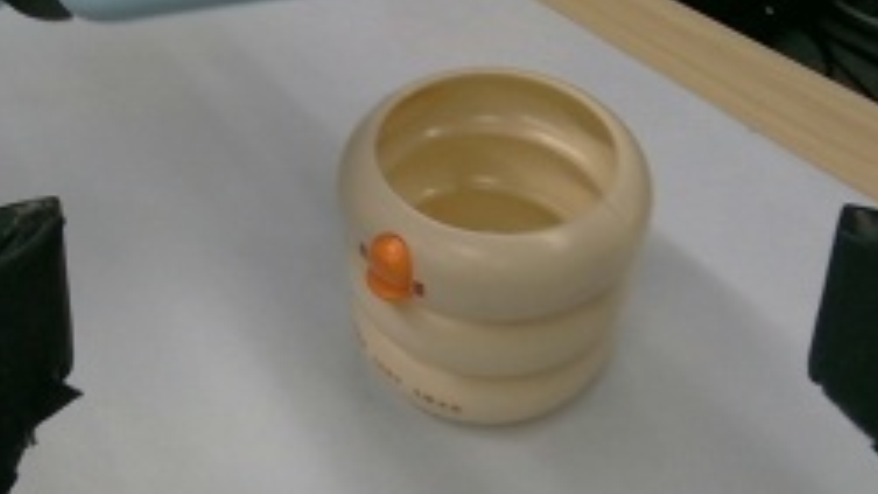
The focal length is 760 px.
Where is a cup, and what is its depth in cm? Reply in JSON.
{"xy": [491, 247], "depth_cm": 21.9}
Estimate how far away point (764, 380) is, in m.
0.289
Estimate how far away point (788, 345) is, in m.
0.299
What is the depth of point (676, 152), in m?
0.380
